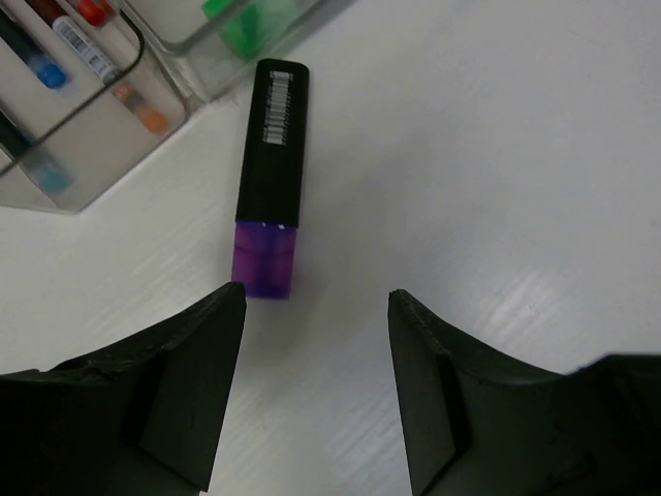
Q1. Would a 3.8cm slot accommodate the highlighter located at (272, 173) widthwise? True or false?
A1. True.

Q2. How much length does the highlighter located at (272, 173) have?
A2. Best guess, 10.3cm.

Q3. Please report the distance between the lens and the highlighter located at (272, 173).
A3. Maybe 17.2cm.

